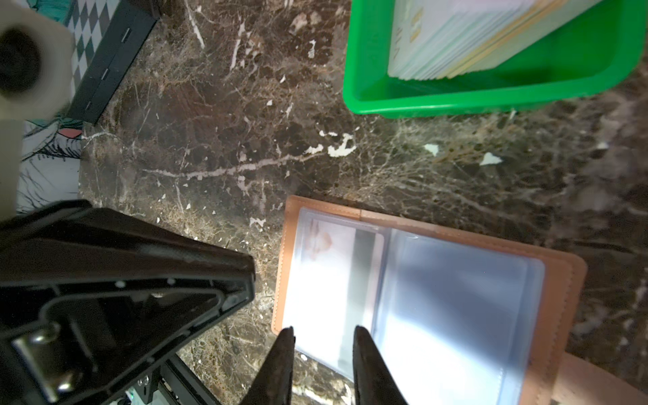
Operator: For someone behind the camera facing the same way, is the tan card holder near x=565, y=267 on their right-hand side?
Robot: Yes
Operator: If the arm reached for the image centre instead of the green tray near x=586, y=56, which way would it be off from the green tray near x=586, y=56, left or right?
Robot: Left
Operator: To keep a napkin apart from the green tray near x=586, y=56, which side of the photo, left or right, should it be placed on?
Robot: Left
